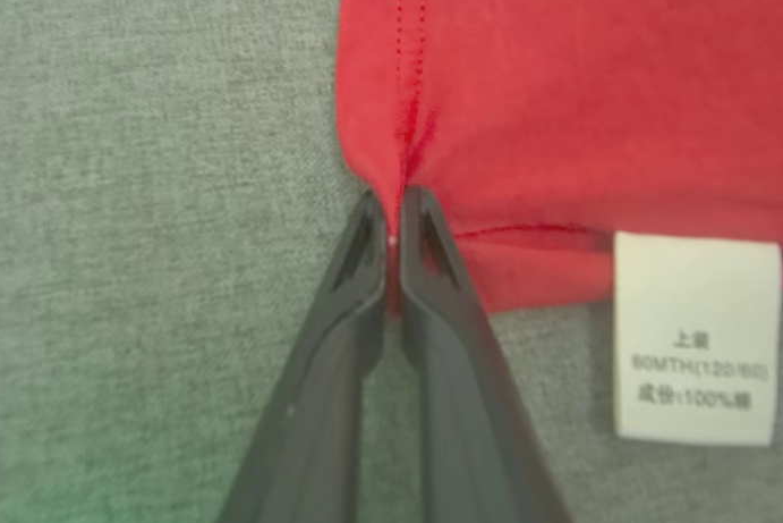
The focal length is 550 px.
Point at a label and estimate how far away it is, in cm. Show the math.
Position in the image: (696, 284)
Edge pixels: (689, 443), (699, 239)
Size in pixels = √((699 − 689)² + (443 − 239)²) = 204 px
Actual size ≈ 3.3 cm
Distance from the camera = focal length × actual size ÷ size in pixels = 550 × 3.3 ÷ 204 = 8.9 cm
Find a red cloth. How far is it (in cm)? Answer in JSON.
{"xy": [726, 0], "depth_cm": 10.6}
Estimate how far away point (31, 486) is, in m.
0.080
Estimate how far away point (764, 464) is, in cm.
9.6
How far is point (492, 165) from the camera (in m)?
0.102
